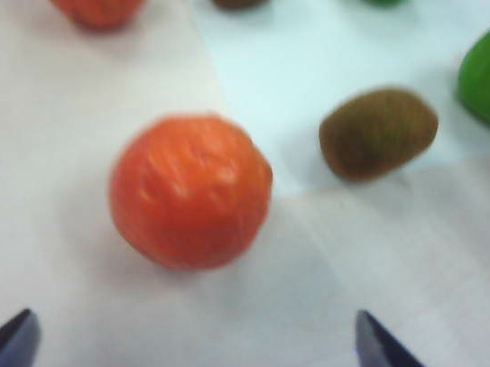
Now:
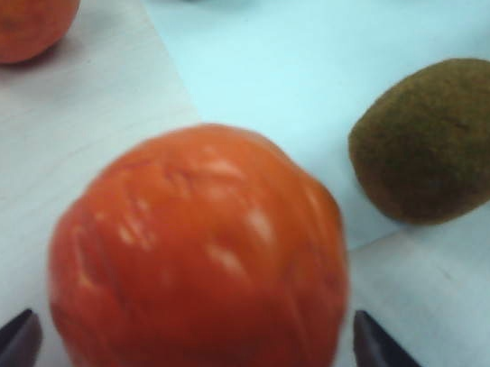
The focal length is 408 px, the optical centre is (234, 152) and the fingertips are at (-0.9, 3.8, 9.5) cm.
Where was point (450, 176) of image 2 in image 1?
[370, 150]
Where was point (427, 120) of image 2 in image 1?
[363, 118]
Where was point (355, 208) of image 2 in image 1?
[318, 168]
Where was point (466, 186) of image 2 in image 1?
[378, 157]
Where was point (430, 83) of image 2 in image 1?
[369, 98]
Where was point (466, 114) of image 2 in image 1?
[386, 117]
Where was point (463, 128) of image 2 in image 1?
[382, 124]
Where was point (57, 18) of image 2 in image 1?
[133, 6]
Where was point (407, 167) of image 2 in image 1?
[348, 143]
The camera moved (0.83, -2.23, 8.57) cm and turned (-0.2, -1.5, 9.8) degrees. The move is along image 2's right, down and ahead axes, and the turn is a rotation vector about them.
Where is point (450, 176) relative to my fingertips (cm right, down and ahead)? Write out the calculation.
Match in image 1: (370, 150)
Lens distortion: small
Corrected for the turn = (370, 150) rotated by (0.2, 1.5, -9.8) degrees = (379, 124)
Shift in x = 379 − 450 = -71 px
Pixels from centre = 379 − 234 = 145 px
Depth = (focal length × move right − pixels from centre × move ahead) ÷ shift = (408 × 0.83 − 145 × 8.57) ÷ (-71) = (338.64 − 1242.65) ÷ (-71) = -904.01 ÷ (-71) = 12.7 cm
Right of the camera = (x − centre x) × depth ÷ focal length = (450 − 234) × 12.7 ÷ 408 = 6.7 cm
Down from the camera = (y − centre y) × depth ÷ focal length = (176 − 152) × 12.7 ÷ 408 = 0.7 cm
Offset = (right, down, depth) − fingertips = (6.7, 0.7, 12.7) − (-0.9, 3.8, 9.5) = (7.6, -3.1, 3.2) cm
Between the fingers? no
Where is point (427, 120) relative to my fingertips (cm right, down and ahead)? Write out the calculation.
Match in image 1: (363, 118)
Lens distortion: small
Corrected for the turn = (363, 118) rotated by (0.2, 1.5, -9.8) degrees = (367, 94)
Shift in x = 367 − 427 = -60 px
Pixels from centre = 367 − 234 = 133 px
Depth = (focal length × move right − pixels from centre × move ahead) ÷ shift = (408 × 0.83 − 133 × 8.57) ÷ (-60) = (338.64 − 1139.81) ÷ (-60) = -801.17 ÷ (-60) = 13.4 cm
Right of the camera = (x − centre x) × depth ÷ focal length = (427 − 234) × 13.4 ÷ 408 = 6.3 cm
Down from the camera = (y − centre y) × depth ÷ focal length = (120 − 152) × 13.4 ÷ 408 = -1.1 cm
Offset = (right, down, depth) − fingertips = (6.3, -1.1, 13.4) − (-0.9, 3.8, 9.5) = (7.2, -4.9, 3.9) cm
Between the fingers? no
